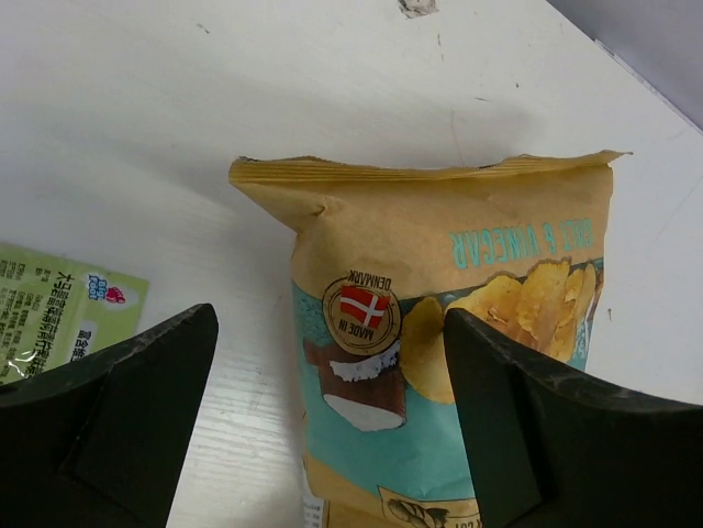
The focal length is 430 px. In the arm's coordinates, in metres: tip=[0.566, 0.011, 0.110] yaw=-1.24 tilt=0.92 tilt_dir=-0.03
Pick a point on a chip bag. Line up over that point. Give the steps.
Chip bag: at (439, 319)
Where the gripper would land: (321, 314)
Gap right in the picture ~ 0.037 m
Gap up in the picture ~ -0.001 m
Picture right, in the arm's axes = (cos(yaw), sin(yaw)) = (cos(-1.24), sin(-1.24)) = (0.325, -0.946)
Picture up, in the arm's axes = (-sin(yaw), cos(yaw)) = (0.946, 0.325)
Move = gap right * picture right + gap up * picture up = 0.037 * (0.325, -0.946) + (-0.001) * (0.946, 0.325) = (0.011, -0.035) m
New position = tip + move = (0.566, 0.011) + (0.011, -0.035) = (0.577, -0.024) m
Length of the move = sqrt(0.011**2 + (-0.035)**2) = 0.037 m
Already lined up (within 0.02 m)? 0.037 >= 0.02, so no
